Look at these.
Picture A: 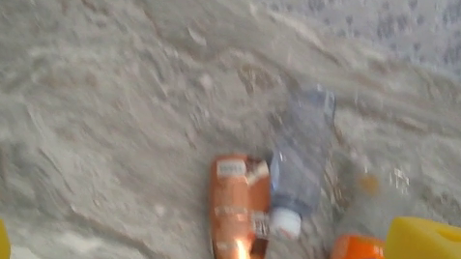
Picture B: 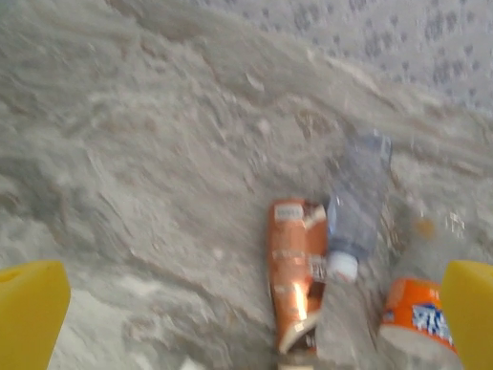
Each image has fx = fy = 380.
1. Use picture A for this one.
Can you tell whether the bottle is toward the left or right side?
right
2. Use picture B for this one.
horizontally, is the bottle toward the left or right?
right
